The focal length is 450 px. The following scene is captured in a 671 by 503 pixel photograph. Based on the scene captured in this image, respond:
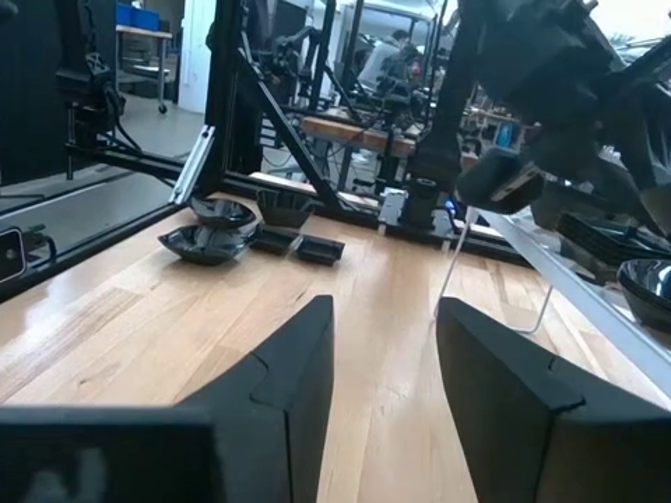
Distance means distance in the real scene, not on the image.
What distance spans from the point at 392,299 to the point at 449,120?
29.4 cm

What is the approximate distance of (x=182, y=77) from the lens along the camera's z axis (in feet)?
12.339

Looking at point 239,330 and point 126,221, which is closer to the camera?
point 239,330

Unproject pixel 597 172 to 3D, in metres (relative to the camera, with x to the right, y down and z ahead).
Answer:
(0.156, -0.047, 0.267)

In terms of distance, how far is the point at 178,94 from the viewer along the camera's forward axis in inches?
150.16

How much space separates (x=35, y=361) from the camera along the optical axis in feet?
1.096

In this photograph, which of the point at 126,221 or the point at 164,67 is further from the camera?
the point at 164,67

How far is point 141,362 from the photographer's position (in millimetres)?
356

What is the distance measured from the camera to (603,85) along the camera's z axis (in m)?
0.258

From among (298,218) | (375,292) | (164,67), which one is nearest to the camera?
(375,292)

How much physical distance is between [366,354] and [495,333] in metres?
0.353

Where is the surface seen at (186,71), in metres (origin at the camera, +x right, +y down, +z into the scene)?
(-1.223, -1.477, 3.738)

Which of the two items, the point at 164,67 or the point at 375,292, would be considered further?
the point at 164,67

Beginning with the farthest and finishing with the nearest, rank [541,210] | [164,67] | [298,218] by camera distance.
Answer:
[164,67], [298,218], [541,210]

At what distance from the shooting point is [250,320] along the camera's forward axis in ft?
1.447

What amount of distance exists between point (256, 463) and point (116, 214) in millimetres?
672

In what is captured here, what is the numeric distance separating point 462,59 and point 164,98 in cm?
367.7

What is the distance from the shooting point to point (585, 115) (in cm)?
26.2

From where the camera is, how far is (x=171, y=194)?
0.751 meters

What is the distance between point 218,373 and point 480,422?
31.1cm

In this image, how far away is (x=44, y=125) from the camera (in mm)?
2159

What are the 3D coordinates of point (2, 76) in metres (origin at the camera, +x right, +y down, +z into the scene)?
(-1.423, -0.749, 1.940)
